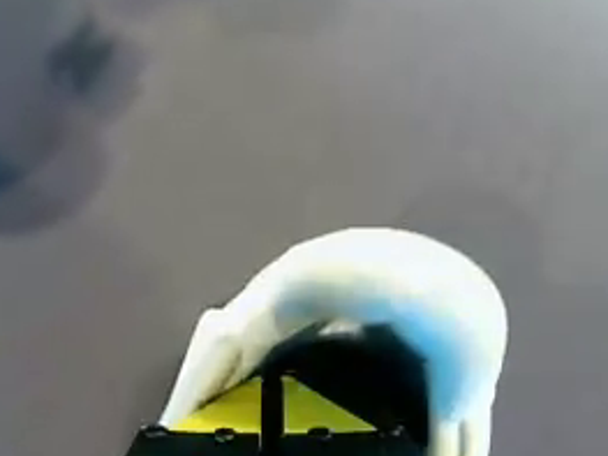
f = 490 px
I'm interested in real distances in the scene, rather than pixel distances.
The direct distance between the spot at (116, 362) and the spot at (391, 38) works out to 21.4 centimetres.
Straight-line distance, the spot at (532, 86) to the spot at (447, 21): 6.4 centimetres.
Measured from the camera, the closer of the spot at (63, 140) and the spot at (391, 38) is the spot at (63, 140).
Of the spot at (447, 21) and the spot at (116, 362), the one sitting further away is the spot at (447, 21).
